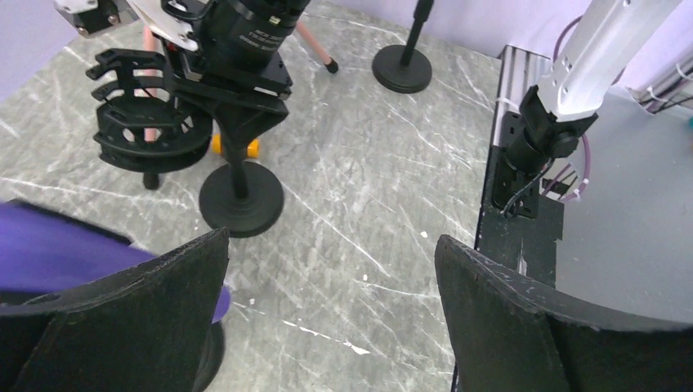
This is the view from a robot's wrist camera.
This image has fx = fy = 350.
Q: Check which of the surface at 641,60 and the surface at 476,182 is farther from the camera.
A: the surface at 641,60
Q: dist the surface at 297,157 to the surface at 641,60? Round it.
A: about 0.67 meters
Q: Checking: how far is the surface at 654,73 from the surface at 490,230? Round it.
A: about 0.50 meters
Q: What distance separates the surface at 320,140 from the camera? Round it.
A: about 0.55 meters
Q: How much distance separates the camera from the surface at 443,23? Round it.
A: about 0.72 meters
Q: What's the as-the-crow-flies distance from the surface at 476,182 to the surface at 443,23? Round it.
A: about 0.38 meters
